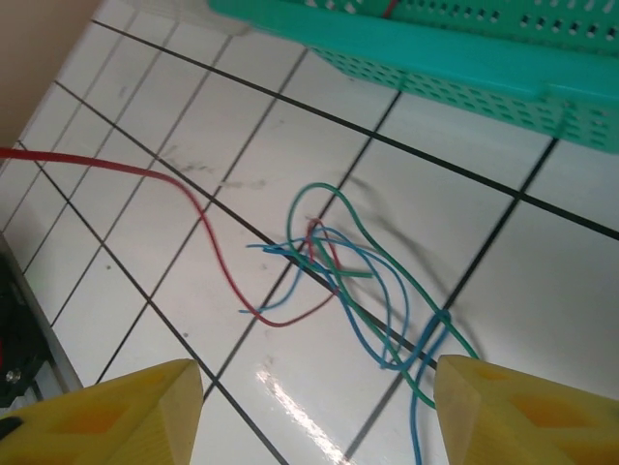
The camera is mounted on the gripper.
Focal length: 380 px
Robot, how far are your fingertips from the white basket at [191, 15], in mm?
The white basket at [191, 15] is 377 mm away.
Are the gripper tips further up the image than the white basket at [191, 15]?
No.
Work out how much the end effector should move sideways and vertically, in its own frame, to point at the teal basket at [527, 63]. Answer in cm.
It's 6.3 cm right and 6.8 cm up in the gripper's frame.
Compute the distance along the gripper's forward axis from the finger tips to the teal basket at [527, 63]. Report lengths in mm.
Close to 57 mm.
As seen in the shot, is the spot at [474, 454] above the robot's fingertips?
No.
